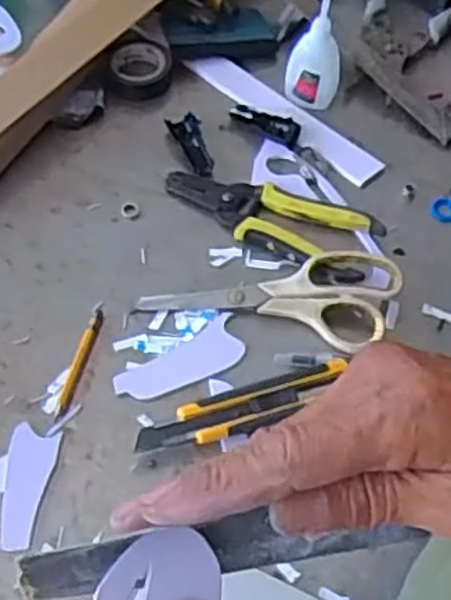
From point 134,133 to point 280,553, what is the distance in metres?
0.48

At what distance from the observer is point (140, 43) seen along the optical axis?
72.1cm

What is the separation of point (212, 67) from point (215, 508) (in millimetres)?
541

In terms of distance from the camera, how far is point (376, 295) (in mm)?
580

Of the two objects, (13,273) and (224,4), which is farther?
(224,4)

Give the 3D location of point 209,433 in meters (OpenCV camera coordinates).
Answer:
(-0.010, 0.087, 0.515)

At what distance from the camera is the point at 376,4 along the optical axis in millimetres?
758

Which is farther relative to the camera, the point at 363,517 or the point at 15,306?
the point at 15,306

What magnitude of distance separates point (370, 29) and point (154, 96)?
0.21m

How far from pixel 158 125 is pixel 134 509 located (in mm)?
476

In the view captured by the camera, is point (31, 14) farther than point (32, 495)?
Yes

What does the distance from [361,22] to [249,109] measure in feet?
0.51

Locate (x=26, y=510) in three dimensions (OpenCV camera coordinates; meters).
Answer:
(-0.125, 0.133, 0.497)

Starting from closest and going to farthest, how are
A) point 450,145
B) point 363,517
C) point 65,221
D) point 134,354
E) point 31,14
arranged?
1. point 363,517
2. point 134,354
3. point 65,221
4. point 450,145
5. point 31,14

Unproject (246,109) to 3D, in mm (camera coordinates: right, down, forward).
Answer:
(18, -162, 686)

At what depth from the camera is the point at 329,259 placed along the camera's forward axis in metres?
0.59

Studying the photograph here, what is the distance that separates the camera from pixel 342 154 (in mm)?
672

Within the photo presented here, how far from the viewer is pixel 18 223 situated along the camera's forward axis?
0.62 meters

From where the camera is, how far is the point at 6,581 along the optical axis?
473mm

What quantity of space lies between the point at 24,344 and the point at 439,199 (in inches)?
13.63

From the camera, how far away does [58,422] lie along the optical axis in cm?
53.3

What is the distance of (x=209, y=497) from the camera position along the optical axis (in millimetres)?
241

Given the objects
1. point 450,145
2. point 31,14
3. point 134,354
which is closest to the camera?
point 134,354
